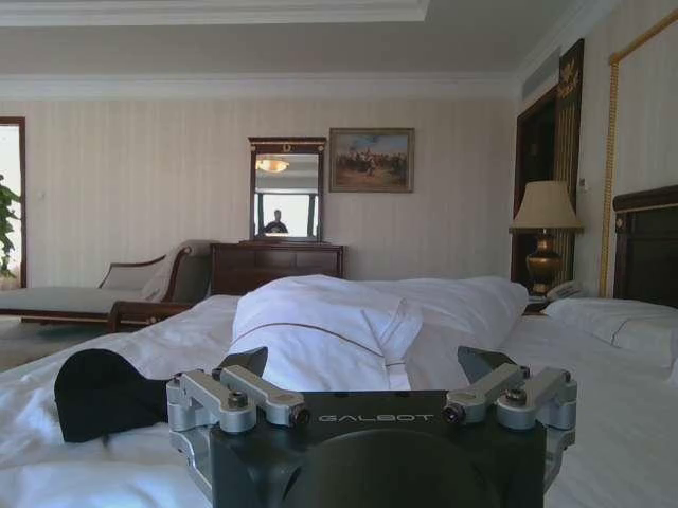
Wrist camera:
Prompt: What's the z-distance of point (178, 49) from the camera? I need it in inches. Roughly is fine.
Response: 136 in

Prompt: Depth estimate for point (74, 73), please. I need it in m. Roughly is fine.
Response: 4.00 m

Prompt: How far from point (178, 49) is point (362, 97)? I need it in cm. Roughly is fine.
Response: 165 cm

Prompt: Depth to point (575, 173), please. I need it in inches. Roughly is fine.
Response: 107 in

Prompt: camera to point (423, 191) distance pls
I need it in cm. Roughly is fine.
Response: 396 cm

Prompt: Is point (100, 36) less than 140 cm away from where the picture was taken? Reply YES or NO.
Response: NO

